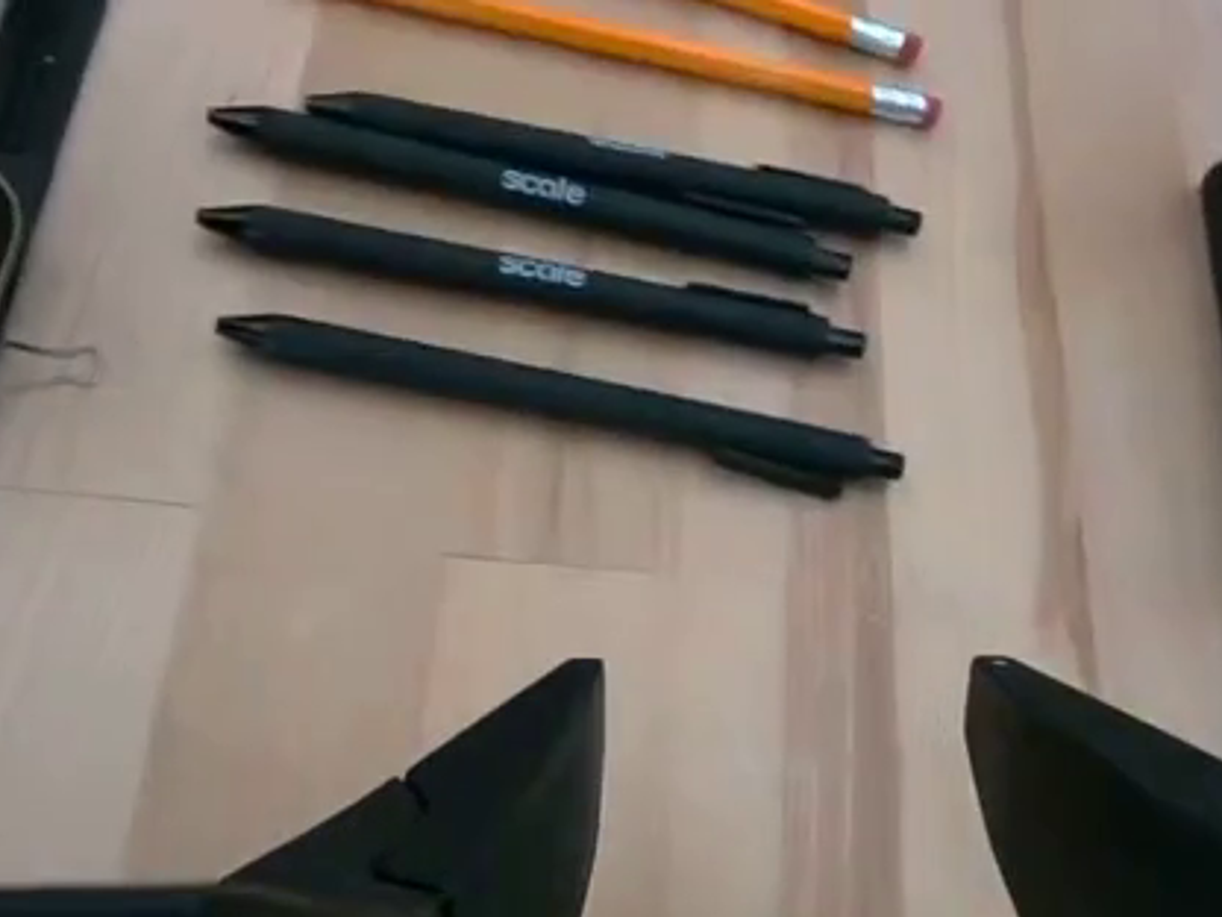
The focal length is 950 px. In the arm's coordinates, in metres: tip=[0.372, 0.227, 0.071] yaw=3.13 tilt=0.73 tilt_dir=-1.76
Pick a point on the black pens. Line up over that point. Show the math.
Black pens: pixel (530, 271)
Going straight down, the gripper lands at: (686, 770)
Gap right in the picture ≈ -0.036 m
Gap up in the picture ≈ 0.103 m
Picture right, in the arm's axes = (cos(yaw), sin(yaw)) = (cos(3.13), sin(3.13)) = (-1.000, 0.012)
Picture up, in the arm's axes = (-sin(yaw), cos(yaw)) = (-0.012, -1.000)
Move = gap right · picture right + gap up · picture up = -0.036 · (-1.000, 0.012) + 0.103 · (-0.012, -1.000) = (0.035, -0.103) m
New position = tip + move = (0.372, 0.227) + (0.035, -0.103) = (0.407, 0.124) m
Distance to move = √(0.035² + (-0.103)²) = 0.109 m
Lined up already (within 0.02 m)? 0.109 ≥ 0.02, so no
